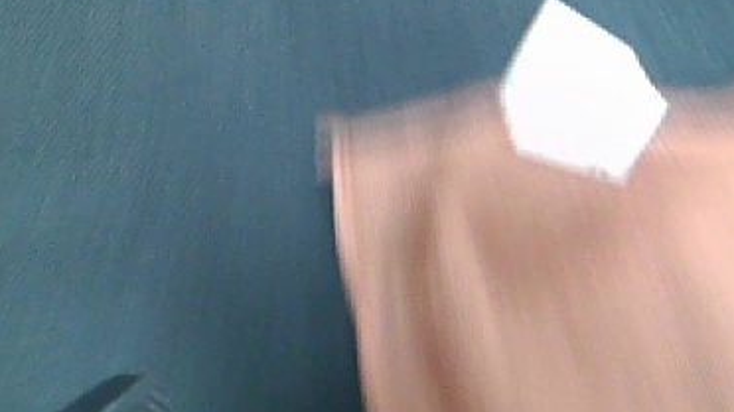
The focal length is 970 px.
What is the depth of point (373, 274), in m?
0.248
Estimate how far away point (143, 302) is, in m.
0.247
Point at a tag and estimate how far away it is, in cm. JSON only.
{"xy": [581, 93], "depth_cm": 26.8}
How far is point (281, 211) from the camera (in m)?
0.256
